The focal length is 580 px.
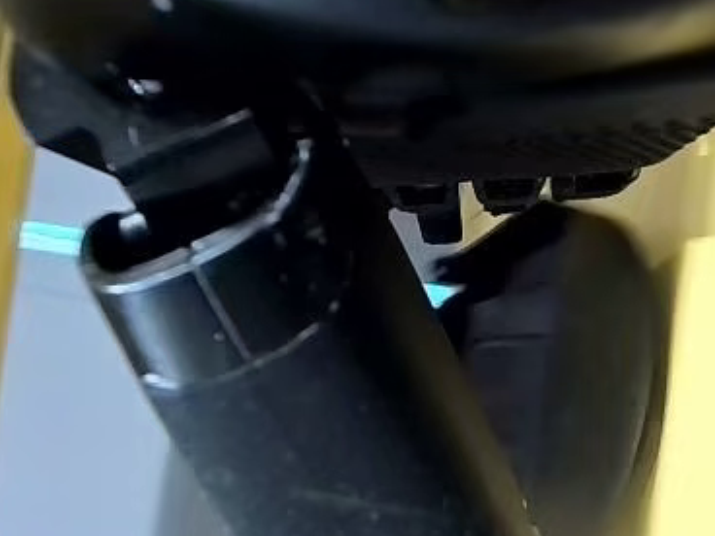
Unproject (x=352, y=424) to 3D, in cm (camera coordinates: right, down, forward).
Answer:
(0.0, 1.6, 5.8)

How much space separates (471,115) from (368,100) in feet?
0.034

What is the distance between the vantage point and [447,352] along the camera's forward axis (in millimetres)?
66

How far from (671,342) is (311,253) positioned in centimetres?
14.8

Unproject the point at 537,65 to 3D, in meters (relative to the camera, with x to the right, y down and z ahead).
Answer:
(0.016, -0.018, 0.053)

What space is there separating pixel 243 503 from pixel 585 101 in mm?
54

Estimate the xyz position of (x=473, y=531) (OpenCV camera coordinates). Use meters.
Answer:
(0.013, 0.030, 0.063)

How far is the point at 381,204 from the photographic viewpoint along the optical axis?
63 mm

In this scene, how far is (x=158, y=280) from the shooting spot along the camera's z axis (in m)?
0.056

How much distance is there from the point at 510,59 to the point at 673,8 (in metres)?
0.014

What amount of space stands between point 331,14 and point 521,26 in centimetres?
1.5

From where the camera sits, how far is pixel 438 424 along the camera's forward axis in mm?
62

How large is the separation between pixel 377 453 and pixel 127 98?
0.135ft

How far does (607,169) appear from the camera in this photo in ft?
0.246

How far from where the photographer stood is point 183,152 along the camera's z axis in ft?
0.190

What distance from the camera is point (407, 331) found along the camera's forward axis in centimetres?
6.2

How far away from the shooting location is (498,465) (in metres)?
0.068

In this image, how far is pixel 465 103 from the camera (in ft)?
0.192
